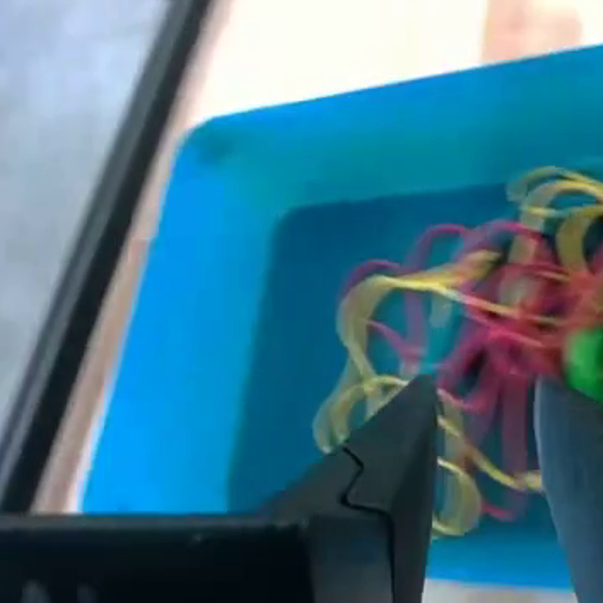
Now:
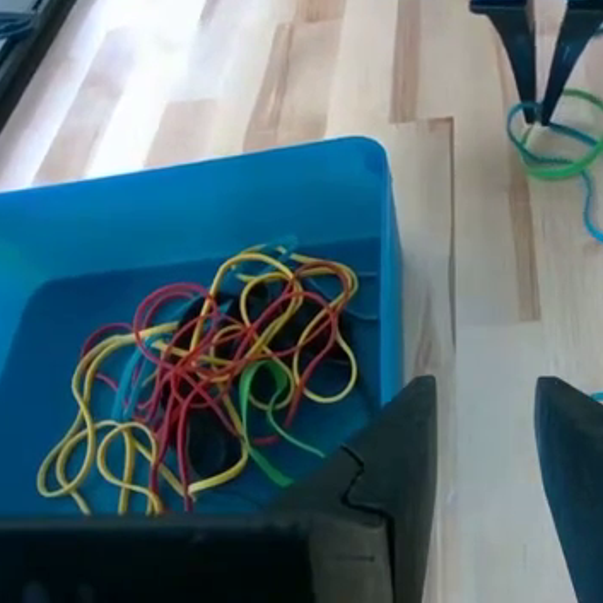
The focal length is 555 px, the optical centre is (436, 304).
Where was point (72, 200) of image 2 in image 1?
[339, 113]
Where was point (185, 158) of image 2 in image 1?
[429, 56]
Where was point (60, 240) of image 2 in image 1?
[315, 160]
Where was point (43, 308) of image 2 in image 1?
[293, 238]
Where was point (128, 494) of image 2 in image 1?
hidden
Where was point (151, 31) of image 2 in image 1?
out of view
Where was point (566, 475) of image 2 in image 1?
on the gripper
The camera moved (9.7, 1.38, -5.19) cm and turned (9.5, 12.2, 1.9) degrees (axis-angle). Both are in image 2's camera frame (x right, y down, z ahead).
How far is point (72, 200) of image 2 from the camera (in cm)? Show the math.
Match in image 1: (339, 113)
Lens distortion: small
Corrected for the turn = (339, 113) rotated by (-9.5, -12.2, -1.9) degrees = (212, 208)
Parallax in x = 212 - 72 = 140 px
Pixels from centre = 212 - 436 = -224 px
Depth = (focal length * move right - pixels from centre * move ahead) / parallax = (555 * 9.7 - (-224) * (-5.19)) / 140 = (5383.5 - 1162.56) / 140 = 4220.94 / 140 = 30.1 cm
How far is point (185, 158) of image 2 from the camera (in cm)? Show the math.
Match in image 1: (429, 56)
Lens distortion: small
Corrected for the turn = (429, 56) rotated by (-9.5, -12.2, -1.9) degrees = (306, 157)
Parallax in x = 306 - 185 = 121 px
Pixels from centre = 306 - 436 = -130 px
Depth = (focal length * move right - pixels from centre * move ahead) / parallax = (555 * 9.7 - (-130) * (-5.19)) / 121 = (5383.5 - 674.7) / 121 = 4708.8 / 121 = 38.9 cm
